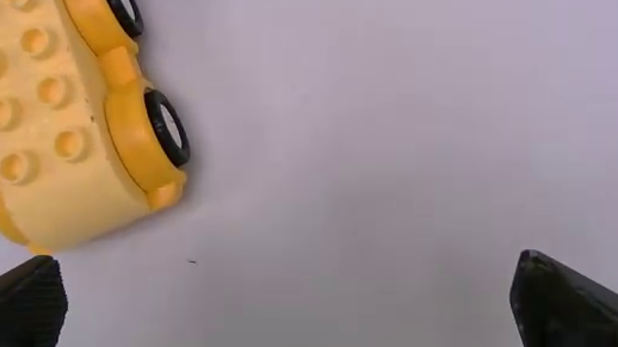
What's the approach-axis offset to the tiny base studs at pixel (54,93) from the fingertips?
Still 49mm.
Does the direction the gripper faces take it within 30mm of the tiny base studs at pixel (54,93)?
Nope.
